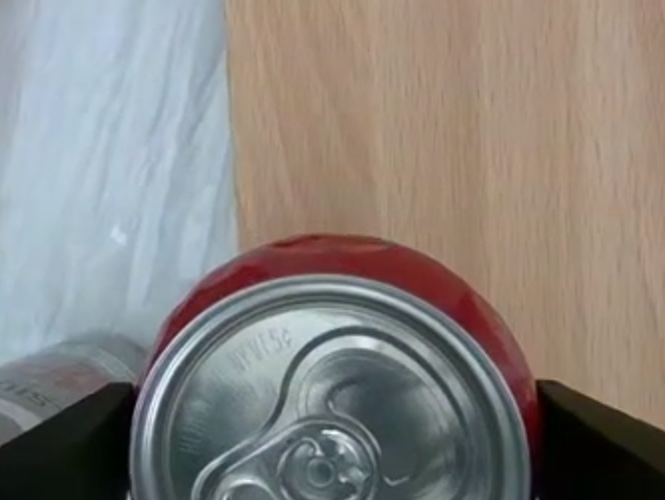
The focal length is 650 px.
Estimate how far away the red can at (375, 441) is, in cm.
8.8
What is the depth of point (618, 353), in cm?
20.5
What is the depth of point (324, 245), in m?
0.095
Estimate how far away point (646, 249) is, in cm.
20.2
